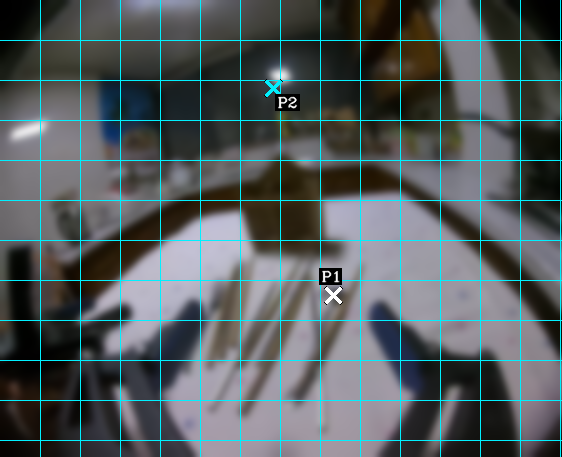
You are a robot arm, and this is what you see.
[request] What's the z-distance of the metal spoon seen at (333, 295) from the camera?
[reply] Approx. 27.2 centimetres.
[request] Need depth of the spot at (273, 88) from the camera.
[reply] Approx. 175.2 centimetres.
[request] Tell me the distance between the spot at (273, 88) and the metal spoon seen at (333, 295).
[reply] Approx. 217.0 centimetres.
